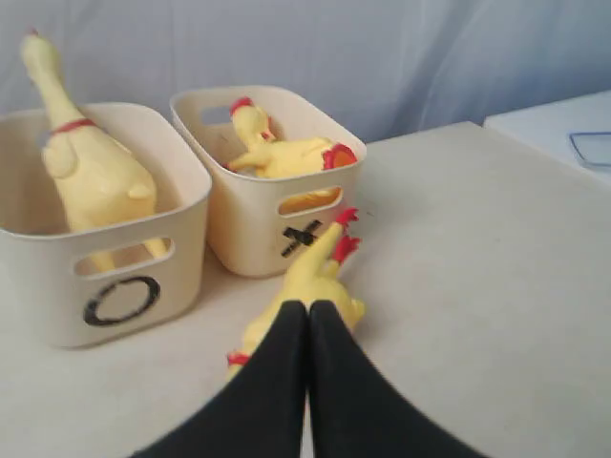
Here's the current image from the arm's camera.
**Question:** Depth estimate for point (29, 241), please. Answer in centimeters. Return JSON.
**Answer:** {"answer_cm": 34.7}

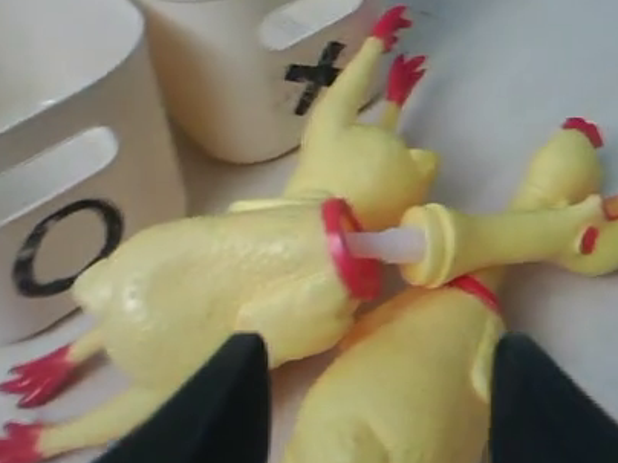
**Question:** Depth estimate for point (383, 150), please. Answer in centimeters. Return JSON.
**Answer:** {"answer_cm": 42.1}

